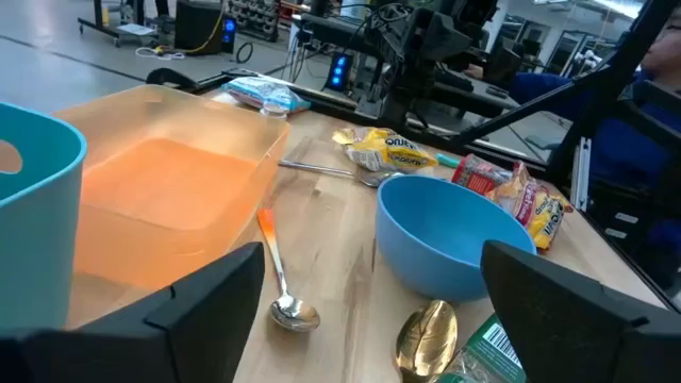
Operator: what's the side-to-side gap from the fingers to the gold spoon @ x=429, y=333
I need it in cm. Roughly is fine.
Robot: Roughly 5 centimetres to the right for the gold spoon @ x=429, y=333.
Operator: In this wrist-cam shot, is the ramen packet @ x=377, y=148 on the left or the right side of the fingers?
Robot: Pretty sure it's right.
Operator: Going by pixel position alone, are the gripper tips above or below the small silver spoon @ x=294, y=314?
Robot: In the picture, the gripper tips are above the small silver spoon @ x=294, y=314.
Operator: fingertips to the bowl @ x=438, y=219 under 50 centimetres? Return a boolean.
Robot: True
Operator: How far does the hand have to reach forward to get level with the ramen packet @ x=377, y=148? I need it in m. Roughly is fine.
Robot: 0.41 metres in the pointing direction.
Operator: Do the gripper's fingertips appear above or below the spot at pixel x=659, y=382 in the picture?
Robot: In the picture, the gripper's fingertips are above the spot at pixel x=659, y=382.
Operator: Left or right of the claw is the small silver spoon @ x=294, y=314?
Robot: That's left.
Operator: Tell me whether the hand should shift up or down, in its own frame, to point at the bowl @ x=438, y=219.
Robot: In the gripper frame, pointing straight at the bowl @ x=438, y=219 requires the gripper to move down.
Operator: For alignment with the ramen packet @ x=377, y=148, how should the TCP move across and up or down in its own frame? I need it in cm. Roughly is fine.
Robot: The alignment correction needed for the ramen packet @ x=377, y=148 in the gripper's own frame is 4 centimetres to the right and 5 centimetres down.
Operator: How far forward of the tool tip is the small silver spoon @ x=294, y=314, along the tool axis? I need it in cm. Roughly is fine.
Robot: The small silver spoon @ x=294, y=314: 10 centimetres.
